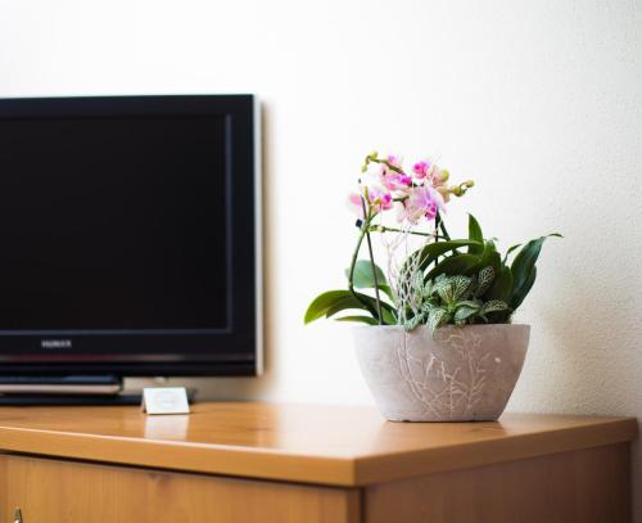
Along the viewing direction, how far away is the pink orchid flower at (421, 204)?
Around 83.0 in.
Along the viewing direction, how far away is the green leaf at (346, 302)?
Around 87.7 in.
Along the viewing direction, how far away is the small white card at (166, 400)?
Around 94.8 in.
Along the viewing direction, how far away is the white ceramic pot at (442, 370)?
Around 81.4 in.
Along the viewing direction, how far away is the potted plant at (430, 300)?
Around 82.4 in.
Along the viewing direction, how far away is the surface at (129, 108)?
Around 105.5 in.
